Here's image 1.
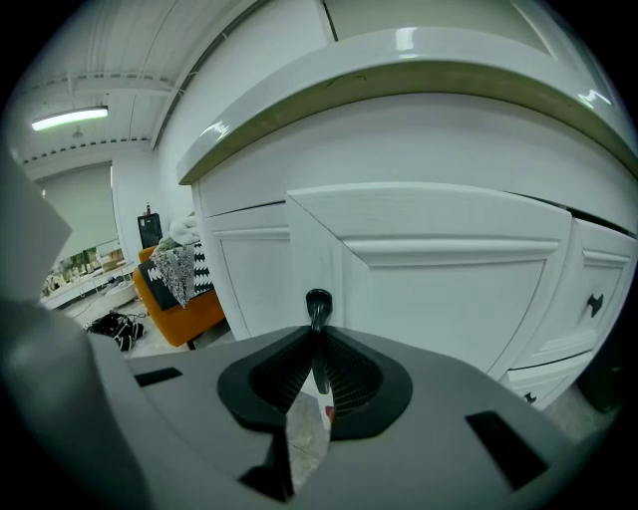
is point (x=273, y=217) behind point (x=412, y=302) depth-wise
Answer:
yes
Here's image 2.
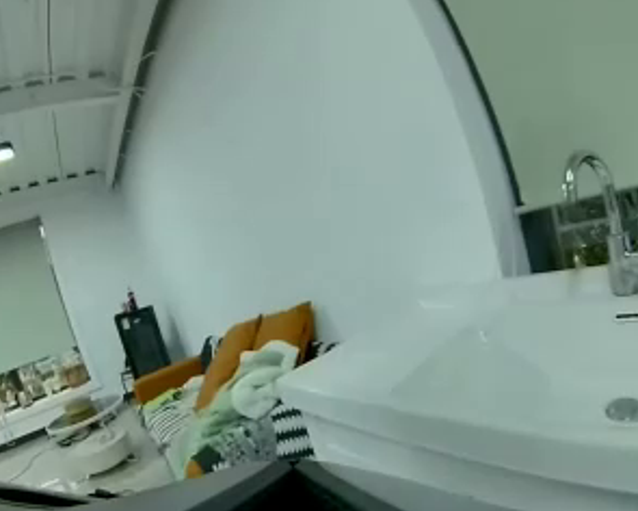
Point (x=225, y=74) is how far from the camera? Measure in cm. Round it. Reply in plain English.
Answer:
It's roughly 139 centimeters from the lens.
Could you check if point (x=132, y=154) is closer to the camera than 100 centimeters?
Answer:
no
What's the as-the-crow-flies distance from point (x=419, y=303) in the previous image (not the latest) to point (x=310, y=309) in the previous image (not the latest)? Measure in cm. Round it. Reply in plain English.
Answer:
roughly 12 centimeters
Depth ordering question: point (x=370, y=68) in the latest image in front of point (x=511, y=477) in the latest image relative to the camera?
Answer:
no
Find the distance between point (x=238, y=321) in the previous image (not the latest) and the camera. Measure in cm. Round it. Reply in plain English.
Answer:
The depth is 36 centimeters.
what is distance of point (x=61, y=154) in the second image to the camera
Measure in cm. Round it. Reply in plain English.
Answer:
It's roughly 285 centimeters from the lens.
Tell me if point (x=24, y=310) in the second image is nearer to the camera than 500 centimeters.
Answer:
yes
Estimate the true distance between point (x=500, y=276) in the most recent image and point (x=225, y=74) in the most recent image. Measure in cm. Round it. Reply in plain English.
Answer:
Looks like 139 centimeters.
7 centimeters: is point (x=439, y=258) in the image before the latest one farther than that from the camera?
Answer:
yes
